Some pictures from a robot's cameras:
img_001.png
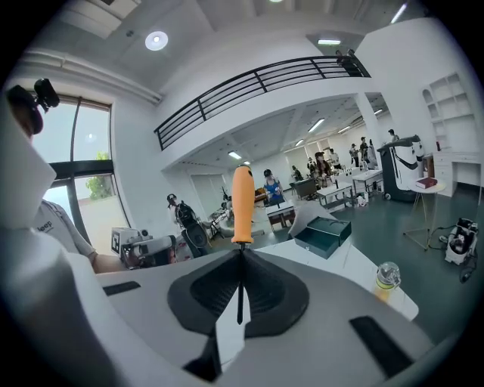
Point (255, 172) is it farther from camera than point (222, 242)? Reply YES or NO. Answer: YES
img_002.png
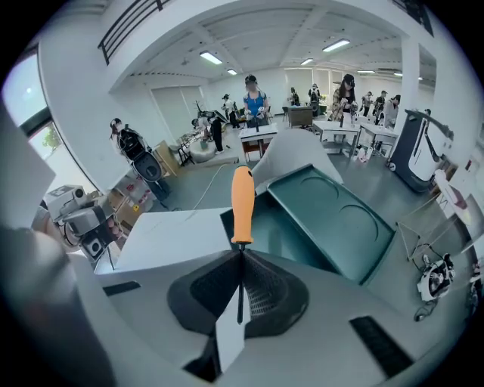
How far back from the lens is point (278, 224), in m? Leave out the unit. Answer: 0.24
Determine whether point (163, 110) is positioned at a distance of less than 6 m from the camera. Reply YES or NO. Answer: YES
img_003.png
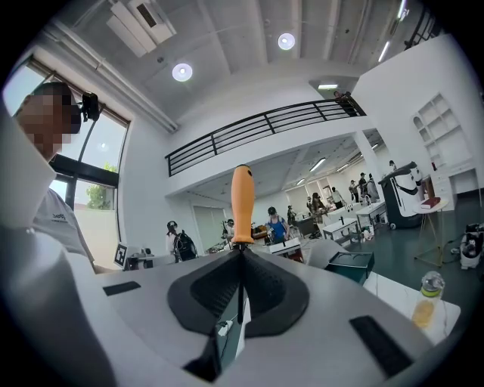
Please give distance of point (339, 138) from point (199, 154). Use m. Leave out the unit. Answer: 3.46
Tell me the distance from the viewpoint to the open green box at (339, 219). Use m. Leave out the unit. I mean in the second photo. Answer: 0.16
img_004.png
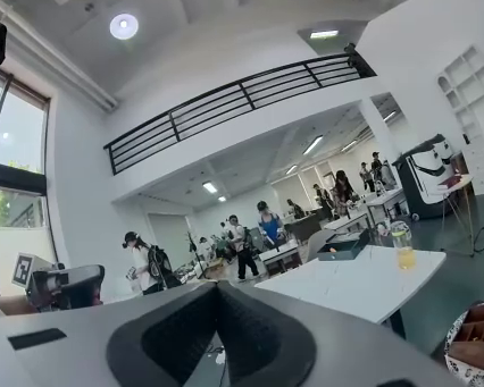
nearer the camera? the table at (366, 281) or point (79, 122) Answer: table at (366, 281)
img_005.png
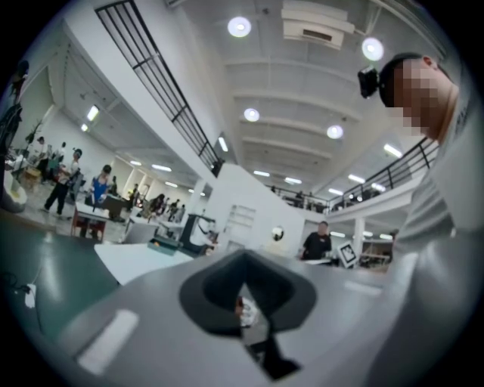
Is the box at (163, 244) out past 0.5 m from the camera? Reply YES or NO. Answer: YES
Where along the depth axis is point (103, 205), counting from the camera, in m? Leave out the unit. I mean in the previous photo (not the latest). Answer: 2.37
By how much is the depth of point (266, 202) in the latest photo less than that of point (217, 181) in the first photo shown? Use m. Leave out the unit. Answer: 1.56
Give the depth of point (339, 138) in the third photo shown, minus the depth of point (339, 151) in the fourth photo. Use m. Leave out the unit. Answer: -4.28
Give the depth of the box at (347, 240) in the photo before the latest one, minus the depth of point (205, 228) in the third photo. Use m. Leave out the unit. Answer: -3.27
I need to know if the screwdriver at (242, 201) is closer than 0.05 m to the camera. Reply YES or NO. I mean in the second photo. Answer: NO
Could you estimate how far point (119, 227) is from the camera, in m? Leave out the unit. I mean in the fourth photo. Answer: 2.63
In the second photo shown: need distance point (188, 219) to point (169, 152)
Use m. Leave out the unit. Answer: 3.27
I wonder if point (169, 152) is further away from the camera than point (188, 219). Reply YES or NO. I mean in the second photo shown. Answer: YES
